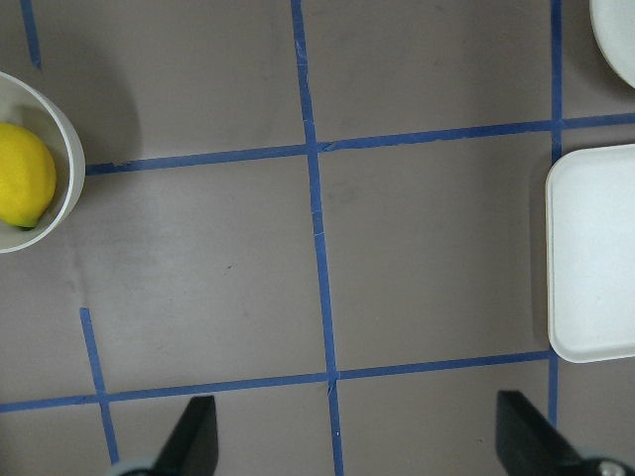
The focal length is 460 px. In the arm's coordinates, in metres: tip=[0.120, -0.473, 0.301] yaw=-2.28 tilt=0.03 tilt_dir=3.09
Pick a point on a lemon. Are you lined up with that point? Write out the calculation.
Lemon: at (22, 176)
Where the gripper would land: (326, 254)
Offset right in the picture ≈ -0.258 m
Offset up in the picture ≈ 0.084 m
Picture right, in the arm's axes = (cos(yaw), sin(yaw)) = (cos(-2.28), sin(-2.28)) = (-0.651, -0.759)
Picture up, in the arm's axes = (-sin(yaw), cos(yaw)) = (0.759, -0.651)
Move = offset right × picture right + offset up × picture up = -0.258 × (-0.651, -0.759) + 0.084 × (0.759, -0.651) = (0.232, 0.141) m
Goal = tip + move = (0.120, -0.473) + (0.232, 0.141) = (0.352, -0.332) m
Length of the move = √(0.232² + 0.141²) = 0.271 m
Lined up (within 0.02 m)? 0.271 ≥ 0.02, so no
